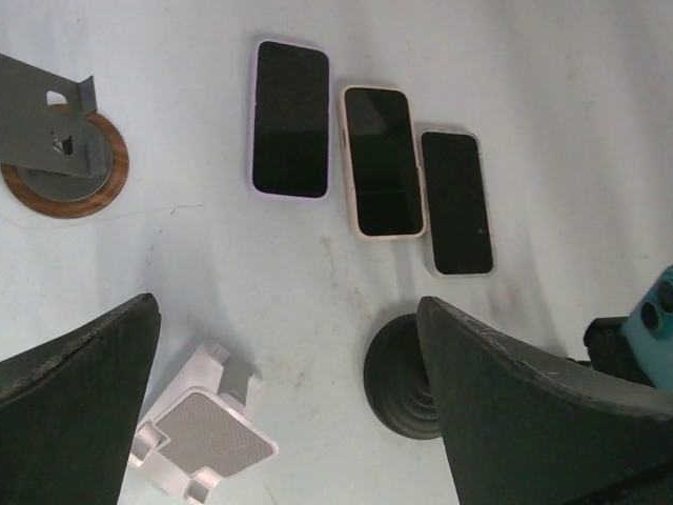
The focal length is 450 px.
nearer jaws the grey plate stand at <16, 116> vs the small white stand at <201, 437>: The small white stand.
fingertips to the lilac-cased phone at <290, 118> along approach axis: 27.4 cm.
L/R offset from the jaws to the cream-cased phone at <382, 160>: Right: 9.0 cm.
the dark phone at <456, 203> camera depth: 44.9 cm.
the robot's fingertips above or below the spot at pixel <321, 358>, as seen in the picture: Above.
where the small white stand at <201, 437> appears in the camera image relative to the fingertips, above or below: Below.
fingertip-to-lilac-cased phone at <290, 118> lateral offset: Right: 0.3 cm.
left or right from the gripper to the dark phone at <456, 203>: Right.
